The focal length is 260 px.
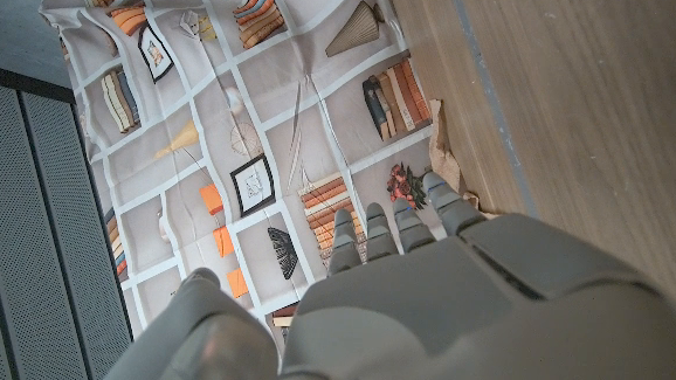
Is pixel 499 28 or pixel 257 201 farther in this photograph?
pixel 257 201

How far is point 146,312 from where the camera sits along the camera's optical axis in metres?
0.654

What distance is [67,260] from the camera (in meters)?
1.131

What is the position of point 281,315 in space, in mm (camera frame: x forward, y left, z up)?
(576, 125, -254)

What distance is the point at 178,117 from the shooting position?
2.112 feet

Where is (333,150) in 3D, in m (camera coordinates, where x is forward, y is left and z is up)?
(0.558, 0.009, 0.079)

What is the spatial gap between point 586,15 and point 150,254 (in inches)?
32.62

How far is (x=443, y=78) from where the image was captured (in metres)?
0.376

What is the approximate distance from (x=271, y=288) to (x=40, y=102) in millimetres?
1553

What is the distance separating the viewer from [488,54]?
238 mm

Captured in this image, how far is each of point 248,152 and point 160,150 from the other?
0.807ft

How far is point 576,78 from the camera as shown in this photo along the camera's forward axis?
0.499 ft

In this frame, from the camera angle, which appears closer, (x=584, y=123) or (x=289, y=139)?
(x=584, y=123)

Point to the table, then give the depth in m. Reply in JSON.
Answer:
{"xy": [578, 102], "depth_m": 0.156}

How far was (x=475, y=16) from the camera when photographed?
0.788ft

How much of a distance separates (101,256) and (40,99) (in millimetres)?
749

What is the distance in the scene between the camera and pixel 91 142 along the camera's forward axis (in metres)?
0.703

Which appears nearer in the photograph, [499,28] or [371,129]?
[499,28]
